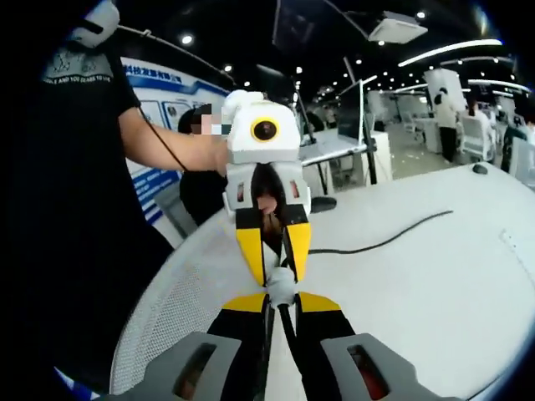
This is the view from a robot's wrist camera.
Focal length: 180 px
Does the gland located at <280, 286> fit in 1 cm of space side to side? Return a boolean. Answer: False
